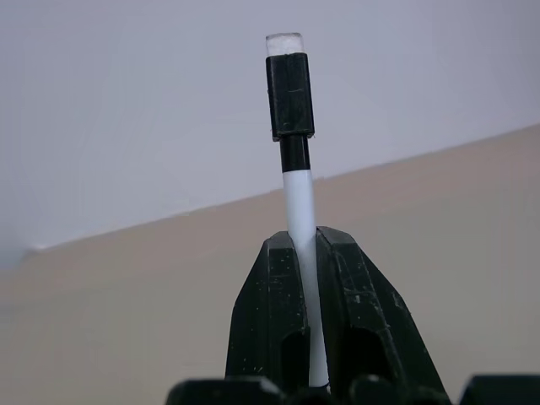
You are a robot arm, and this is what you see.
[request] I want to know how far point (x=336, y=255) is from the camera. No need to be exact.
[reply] Seen from the camera, point (x=336, y=255) lies at a depth of 8 centimetres.
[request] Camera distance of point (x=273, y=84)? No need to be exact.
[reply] From where the picture was taken, point (x=273, y=84) is about 10 centimetres away.
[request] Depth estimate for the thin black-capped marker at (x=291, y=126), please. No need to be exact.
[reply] The thin black-capped marker at (x=291, y=126) is at a depth of 9 centimetres.
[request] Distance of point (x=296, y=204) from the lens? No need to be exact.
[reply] Along the camera's viewing axis, point (x=296, y=204) is 9 centimetres out.
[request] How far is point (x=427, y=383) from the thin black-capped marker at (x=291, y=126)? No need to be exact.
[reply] The estimated distance from the thin black-capped marker at (x=291, y=126) to point (x=427, y=383) is 7 centimetres.
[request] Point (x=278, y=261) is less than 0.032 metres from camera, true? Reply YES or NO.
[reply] NO
